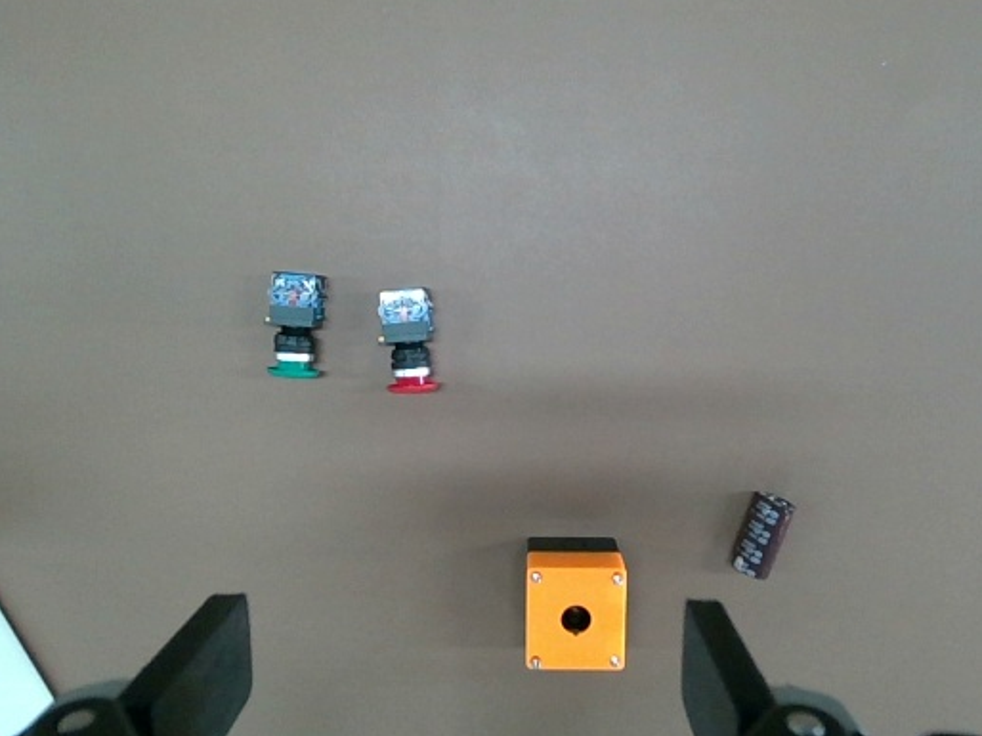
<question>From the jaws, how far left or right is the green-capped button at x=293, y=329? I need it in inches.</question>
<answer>6.2 inches to the left.</answer>
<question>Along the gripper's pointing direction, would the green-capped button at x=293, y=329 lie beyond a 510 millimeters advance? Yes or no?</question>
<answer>No.</answer>
